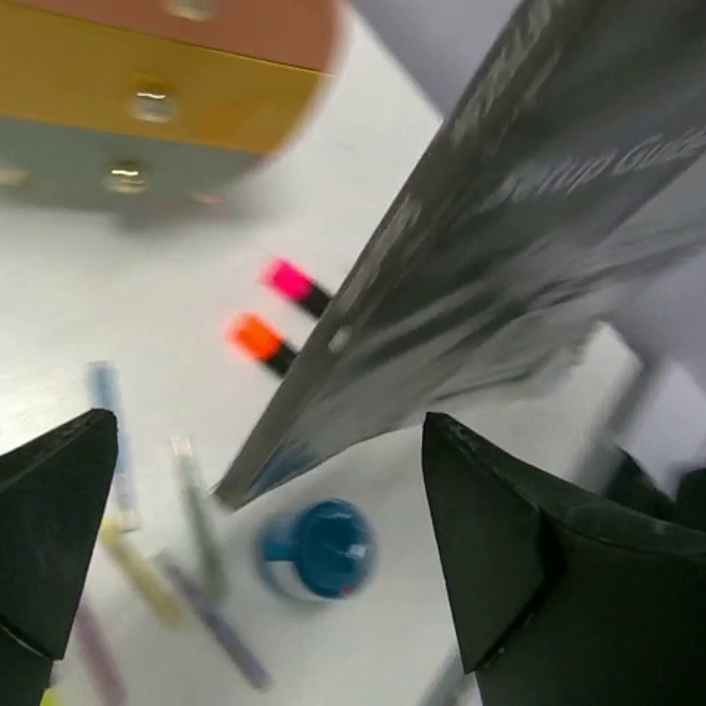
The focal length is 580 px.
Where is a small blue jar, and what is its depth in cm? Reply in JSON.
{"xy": [316, 550], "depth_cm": 36.6}
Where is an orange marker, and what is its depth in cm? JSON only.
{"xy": [255, 337], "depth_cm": 46.6}
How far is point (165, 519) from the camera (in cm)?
40.1
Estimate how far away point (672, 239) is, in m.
0.181
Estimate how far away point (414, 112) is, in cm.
67.7
